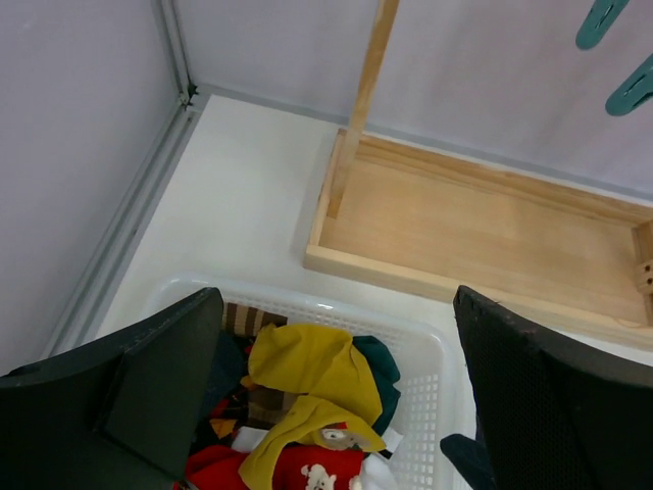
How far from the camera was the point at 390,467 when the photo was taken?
45.5 cm

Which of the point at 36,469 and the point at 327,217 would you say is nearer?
the point at 36,469

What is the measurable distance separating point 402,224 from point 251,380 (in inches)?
12.98

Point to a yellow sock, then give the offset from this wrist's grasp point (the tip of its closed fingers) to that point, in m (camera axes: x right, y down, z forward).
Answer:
[303, 359], offset (-0.033, 0.110, 0.303)

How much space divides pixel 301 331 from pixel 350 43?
1.479ft

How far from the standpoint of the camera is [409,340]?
1.537ft

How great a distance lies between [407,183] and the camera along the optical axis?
675mm

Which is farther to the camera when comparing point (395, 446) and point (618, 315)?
point (618, 315)

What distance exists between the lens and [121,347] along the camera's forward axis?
8.9 centimetres

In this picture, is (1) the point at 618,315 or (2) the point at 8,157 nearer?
(2) the point at 8,157

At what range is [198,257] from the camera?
1.866 feet

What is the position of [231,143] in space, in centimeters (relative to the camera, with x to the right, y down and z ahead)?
(-17.0, -17.2, 67.1)

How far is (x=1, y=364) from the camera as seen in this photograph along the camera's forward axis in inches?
18.23

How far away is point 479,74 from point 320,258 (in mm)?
388

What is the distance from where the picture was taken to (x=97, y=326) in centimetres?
52.1

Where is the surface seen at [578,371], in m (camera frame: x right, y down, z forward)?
(0.045, 0.023, 0.072)

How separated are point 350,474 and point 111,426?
41.4 centimetres

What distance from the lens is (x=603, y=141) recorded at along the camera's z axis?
0.69 metres
